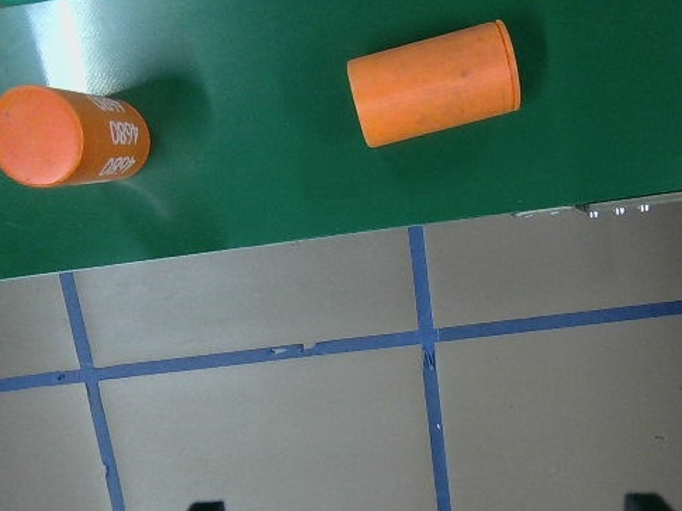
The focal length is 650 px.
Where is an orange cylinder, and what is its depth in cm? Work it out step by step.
Position in the image: (52, 136)
Edge pixels: (68, 91), (68, 184)
Size in the image = 184 - 91 = 93 px
Real size ≈ 4.1 cm
Depth = focal length × real size / size in the image = 650 × 4.1 / 93 = 28.7 cm
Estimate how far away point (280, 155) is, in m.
0.37
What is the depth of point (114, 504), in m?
0.50
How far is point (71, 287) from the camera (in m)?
0.46
